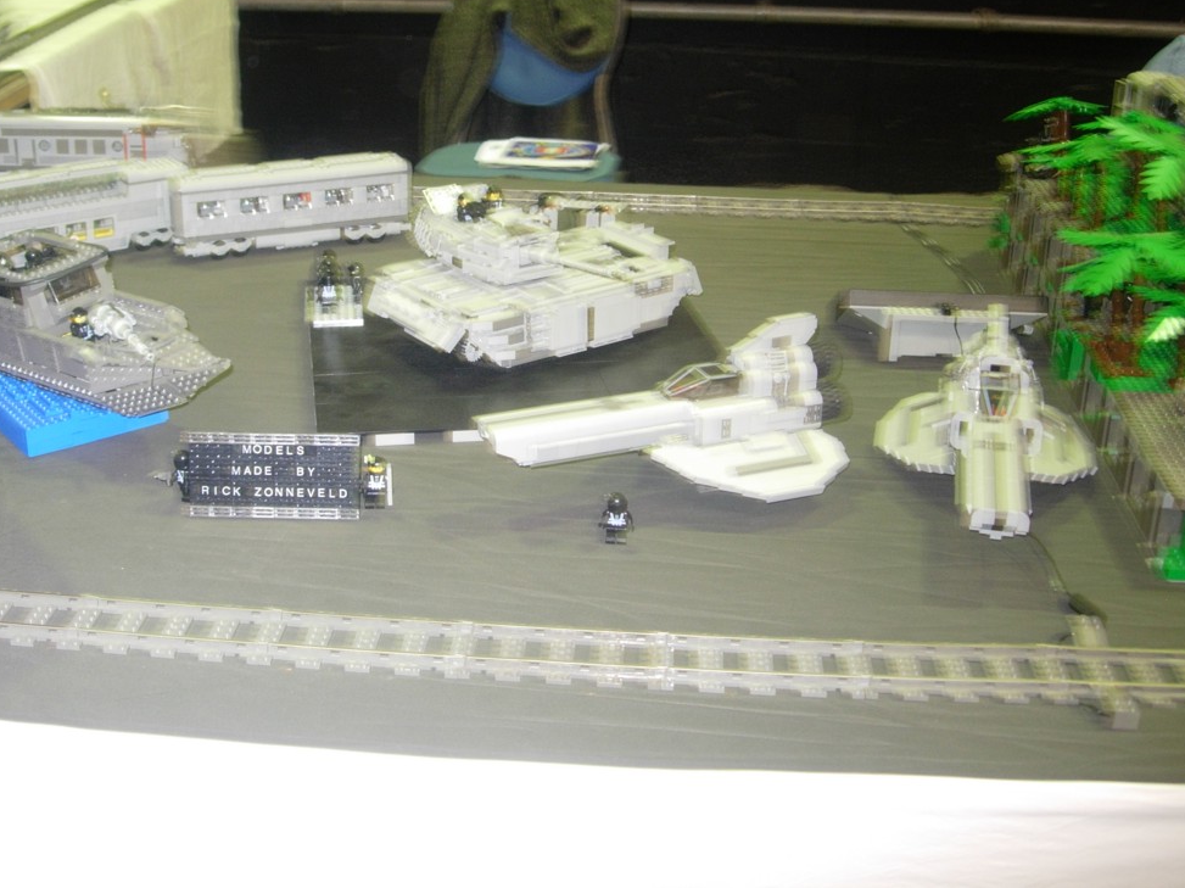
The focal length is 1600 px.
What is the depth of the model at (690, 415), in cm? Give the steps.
Opposite edges: (479, 437), (817, 324)
Physical span ~ 28.2 cm
Apparent span = sqrt((817 - 479)**2 + (437 - 324)**2) = 356 px
Depth = focal length * physical span / apparent span = 1600 * 28.2 / 356 = 126.7 cm
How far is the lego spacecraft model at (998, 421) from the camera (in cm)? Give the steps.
Opposite edges: (1006, 306), (873, 443)
Physical span ~ 14.8 cm
Apparent span = sqrt((1006 - 873)**2 + (443 - 306)**2) = 191 px
Depth = focal length * physical span / apparent span = 1600 * 14.8 / 191 = 124.0 cm
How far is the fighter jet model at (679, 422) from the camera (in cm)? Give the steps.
Opposite edges: (479, 436), (817, 320)
Physical span ~ 28.3 cm
Apparent span = sqrt((817 - 479)**2 + (436 - 320)**2) = 357 px
Depth = focal length * physical span / apparent span = 1600 * 28.3 / 357 = 126.8 cm
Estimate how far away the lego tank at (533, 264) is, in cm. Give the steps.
Opposite edges: (381, 268), (673, 315)
Physical span ~ 28.7 cm
Apparent span = sqrt((673 - 381)**2 + (315 - 268)**2) = 296 px
Depth = focal length * physical span / apparent span = 1600 * 28.7 / 296 = 155.1 cm
